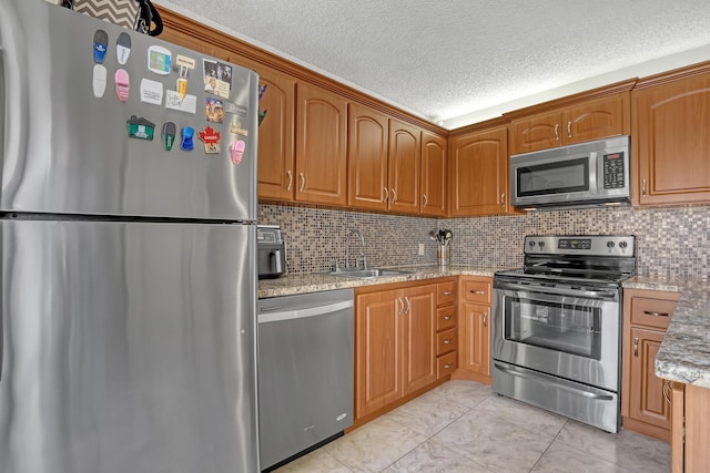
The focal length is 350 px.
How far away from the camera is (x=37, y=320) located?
34.2 inches

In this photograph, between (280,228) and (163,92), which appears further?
(280,228)

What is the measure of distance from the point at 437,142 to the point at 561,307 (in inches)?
67.2

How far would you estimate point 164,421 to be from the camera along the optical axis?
41.9 inches

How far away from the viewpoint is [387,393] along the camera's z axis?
228cm

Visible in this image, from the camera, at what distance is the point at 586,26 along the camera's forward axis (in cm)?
206

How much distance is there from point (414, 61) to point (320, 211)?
125 cm

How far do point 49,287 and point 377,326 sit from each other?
1657 mm

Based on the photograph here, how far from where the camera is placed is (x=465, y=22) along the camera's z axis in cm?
202

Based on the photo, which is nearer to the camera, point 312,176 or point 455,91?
point 312,176

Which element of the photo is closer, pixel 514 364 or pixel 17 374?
pixel 17 374

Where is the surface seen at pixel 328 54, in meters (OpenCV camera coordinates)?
(-0.18, -1.26, 2.44)

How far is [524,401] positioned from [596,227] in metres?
1.42

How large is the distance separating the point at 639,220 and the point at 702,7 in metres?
1.31

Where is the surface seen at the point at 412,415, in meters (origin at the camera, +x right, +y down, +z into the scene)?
(0.37, 1.18, 2.31)

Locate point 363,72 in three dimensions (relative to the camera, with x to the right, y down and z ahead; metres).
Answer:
(0.06, -1.24, 2.68)

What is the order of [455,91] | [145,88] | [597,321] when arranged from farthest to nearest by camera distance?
[455,91] > [597,321] > [145,88]

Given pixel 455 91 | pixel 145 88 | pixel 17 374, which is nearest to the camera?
pixel 17 374

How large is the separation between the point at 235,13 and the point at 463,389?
2972mm

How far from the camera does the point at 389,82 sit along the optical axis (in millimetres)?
2840

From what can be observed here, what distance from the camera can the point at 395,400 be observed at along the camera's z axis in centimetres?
234

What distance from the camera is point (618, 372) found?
211 cm

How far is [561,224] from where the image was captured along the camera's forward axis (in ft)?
9.45
